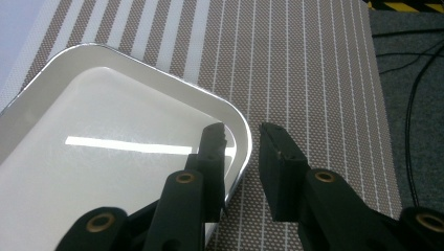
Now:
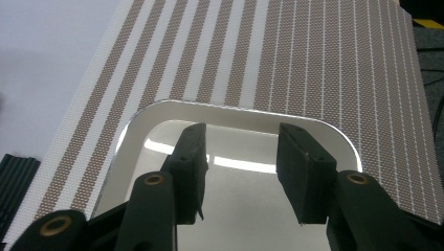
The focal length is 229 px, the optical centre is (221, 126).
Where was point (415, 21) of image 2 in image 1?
[385, 4]
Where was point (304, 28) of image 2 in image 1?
[249, 18]
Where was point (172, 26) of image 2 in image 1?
[105, 23]
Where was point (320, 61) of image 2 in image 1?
[267, 53]
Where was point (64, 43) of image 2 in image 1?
out of view
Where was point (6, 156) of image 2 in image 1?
out of view
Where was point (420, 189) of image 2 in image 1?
[373, 188]
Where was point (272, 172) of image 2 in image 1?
hidden
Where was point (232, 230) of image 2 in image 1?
out of view
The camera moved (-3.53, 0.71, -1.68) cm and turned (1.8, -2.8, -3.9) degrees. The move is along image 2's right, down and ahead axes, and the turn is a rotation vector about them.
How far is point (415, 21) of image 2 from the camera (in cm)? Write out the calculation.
In image 1: (385, 4)
Lens distortion: small
Without the rotation = (385, 4) rotated by (-1.8, 2.8, 3.9) degrees = (408, 21)
Parallax in x = 408 − 415 = -7 px, too small to triangulate
Depth ≈ 101.2 cm
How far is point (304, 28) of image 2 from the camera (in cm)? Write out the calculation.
In image 1: (249, 18)
Lens distortion: small
Without the rotation = (249, 18) rotated by (-1.8, 2.8, 3.9) degrees = (267, 28)
Parallax in x = 267 − 304 = -37 px
Pixels from centre = 267 − 221 = 46 px
Depth = (focal length × move right − pixels from centre × move ahead) ÷ parallax = (229 × (-3.53) − 46 × (-1.68)) ÷ (-37) = (-808.37 − (-77.28)) ÷ (-37) = -731.09 ÷ (-37) = 19.8 cm
